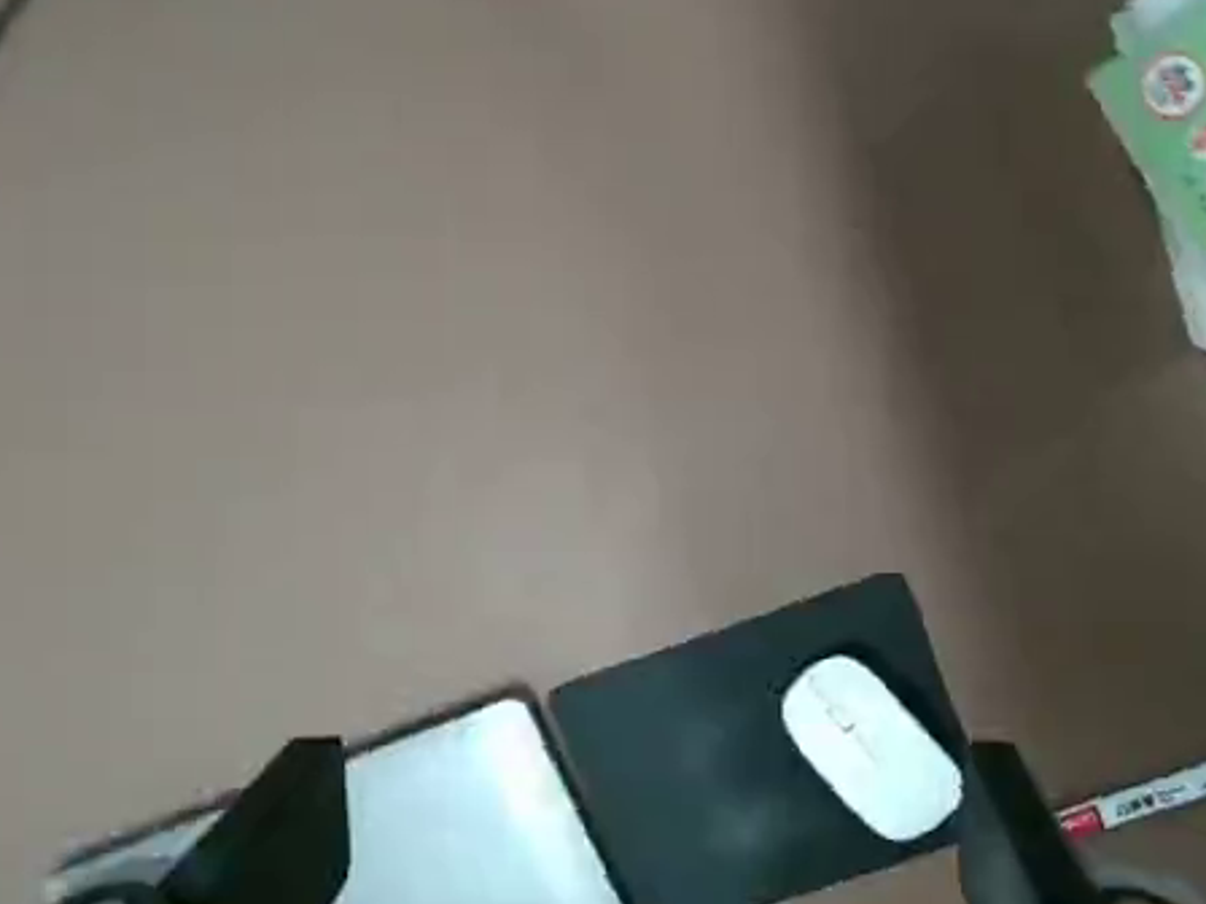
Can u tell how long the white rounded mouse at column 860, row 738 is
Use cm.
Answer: 11.1 centimetres.
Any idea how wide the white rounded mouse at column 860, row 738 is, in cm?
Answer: 5.9 centimetres.
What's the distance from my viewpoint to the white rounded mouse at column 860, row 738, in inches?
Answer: 21.6 inches.
